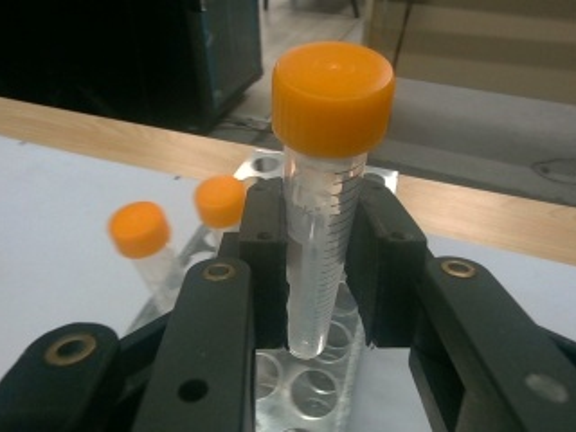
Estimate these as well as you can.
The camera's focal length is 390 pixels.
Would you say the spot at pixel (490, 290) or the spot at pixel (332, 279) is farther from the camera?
The spot at pixel (332, 279).
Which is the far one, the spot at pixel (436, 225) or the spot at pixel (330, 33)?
The spot at pixel (330, 33).
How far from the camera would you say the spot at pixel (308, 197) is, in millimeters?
73 mm.
